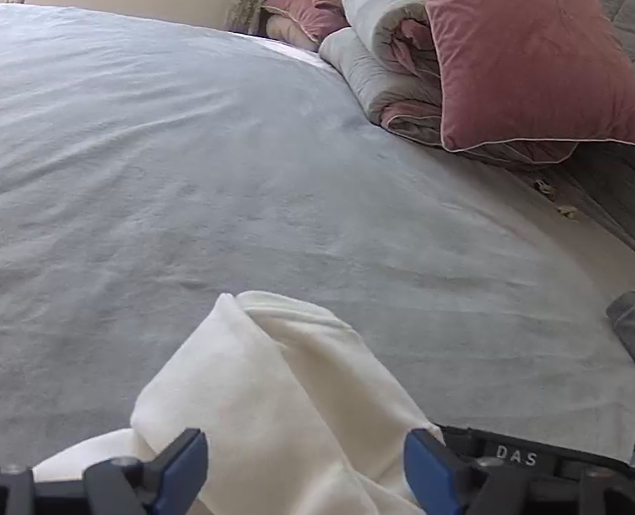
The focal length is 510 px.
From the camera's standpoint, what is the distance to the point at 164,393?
201 mm

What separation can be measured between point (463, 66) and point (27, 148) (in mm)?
639

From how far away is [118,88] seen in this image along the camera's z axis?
64.1cm

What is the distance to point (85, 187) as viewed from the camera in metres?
0.41

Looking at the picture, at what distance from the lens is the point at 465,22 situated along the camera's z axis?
75.0 cm

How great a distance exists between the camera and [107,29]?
37.27 inches

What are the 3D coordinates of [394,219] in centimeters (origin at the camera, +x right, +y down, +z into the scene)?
(8.5, -4.2, 55.6)

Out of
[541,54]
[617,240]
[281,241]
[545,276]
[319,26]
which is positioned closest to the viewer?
[281,241]

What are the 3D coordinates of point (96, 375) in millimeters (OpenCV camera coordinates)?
(-119, 62, 250)

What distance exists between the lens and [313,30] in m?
1.60

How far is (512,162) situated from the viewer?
990 millimetres

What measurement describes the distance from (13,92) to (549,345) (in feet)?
2.23

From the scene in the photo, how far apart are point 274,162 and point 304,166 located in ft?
0.13

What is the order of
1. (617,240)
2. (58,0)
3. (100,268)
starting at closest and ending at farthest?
(100,268), (617,240), (58,0)

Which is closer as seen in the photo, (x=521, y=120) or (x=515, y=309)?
(x=515, y=309)

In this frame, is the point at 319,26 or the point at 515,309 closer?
the point at 515,309

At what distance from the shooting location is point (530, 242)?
2.163 feet

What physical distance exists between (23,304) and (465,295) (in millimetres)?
383

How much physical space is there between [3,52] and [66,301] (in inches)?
24.78

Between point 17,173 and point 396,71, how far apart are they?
71.9 cm

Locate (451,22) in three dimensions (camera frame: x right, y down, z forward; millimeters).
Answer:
(223, -399, 768)

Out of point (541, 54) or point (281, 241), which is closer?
point (281, 241)

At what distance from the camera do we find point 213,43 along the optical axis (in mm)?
1089
